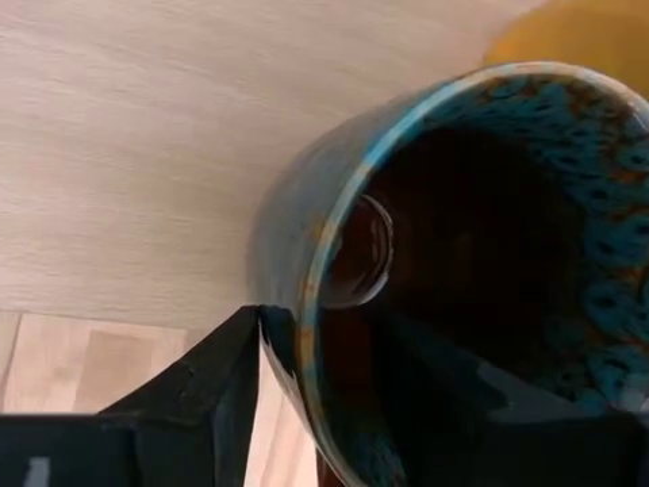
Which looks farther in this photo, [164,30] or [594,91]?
[164,30]

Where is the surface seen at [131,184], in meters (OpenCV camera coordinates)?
(-0.078, -0.024, 0.169)

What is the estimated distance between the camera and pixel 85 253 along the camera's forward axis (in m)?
0.166

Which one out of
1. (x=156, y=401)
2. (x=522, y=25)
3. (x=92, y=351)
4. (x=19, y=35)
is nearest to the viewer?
(x=156, y=401)

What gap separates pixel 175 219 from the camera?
178 millimetres

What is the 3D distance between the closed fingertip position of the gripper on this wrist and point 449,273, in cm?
7.0

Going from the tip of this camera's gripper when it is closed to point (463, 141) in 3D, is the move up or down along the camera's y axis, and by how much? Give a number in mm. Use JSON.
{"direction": "up", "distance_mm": 49}

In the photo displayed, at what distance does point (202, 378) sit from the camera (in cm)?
6.6

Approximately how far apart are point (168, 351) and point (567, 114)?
0.971 feet

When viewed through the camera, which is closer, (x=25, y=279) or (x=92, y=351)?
(x=25, y=279)

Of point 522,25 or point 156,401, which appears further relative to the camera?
point 522,25

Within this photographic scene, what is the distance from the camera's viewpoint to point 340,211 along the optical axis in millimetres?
75

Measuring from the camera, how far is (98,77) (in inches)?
6.31

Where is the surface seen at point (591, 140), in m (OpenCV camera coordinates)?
(0.065, -0.025, 0.115)

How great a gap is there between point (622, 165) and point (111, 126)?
0.166 metres

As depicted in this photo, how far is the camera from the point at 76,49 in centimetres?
15.6

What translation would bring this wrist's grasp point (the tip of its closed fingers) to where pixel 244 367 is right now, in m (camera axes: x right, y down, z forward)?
(-0.013, 0.003, -0.032)

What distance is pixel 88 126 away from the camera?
0.161 metres

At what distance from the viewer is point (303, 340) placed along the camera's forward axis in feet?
0.242

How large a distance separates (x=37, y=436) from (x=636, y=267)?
13.6 cm

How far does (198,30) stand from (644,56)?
15.2 cm

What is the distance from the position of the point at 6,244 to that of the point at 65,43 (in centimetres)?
7.9

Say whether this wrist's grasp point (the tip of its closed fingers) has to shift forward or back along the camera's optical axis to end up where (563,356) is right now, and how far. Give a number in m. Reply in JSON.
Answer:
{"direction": "forward", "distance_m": 0.020}

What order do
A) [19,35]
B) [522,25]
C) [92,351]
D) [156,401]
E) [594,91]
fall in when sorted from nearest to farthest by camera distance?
[156,401] → [594,91] → [19,35] → [522,25] → [92,351]

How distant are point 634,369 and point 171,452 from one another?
4.63 inches

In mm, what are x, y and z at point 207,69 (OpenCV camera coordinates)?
(-48, -71, 175)

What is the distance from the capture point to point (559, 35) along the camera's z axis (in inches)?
6.78
